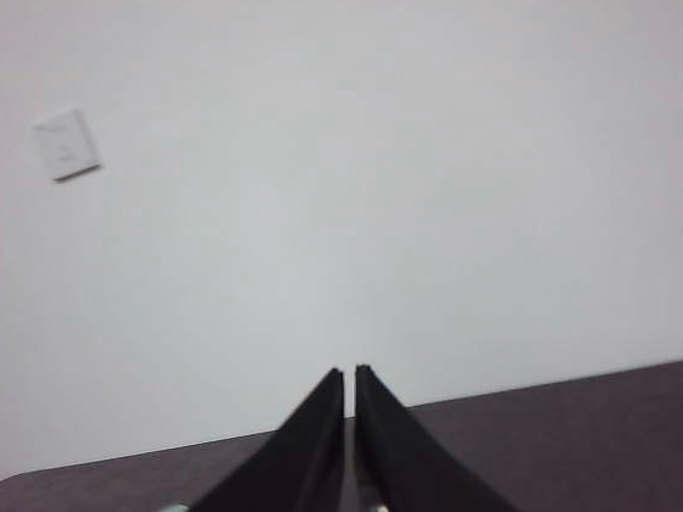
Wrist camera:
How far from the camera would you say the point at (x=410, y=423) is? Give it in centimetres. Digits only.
9.4
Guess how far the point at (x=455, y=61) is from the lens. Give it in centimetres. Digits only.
72.5
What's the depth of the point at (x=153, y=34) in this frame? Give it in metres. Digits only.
0.808
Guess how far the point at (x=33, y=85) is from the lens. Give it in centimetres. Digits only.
85.7
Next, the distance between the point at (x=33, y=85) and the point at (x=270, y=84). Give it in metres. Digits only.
0.381
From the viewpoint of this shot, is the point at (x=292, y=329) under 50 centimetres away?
No.
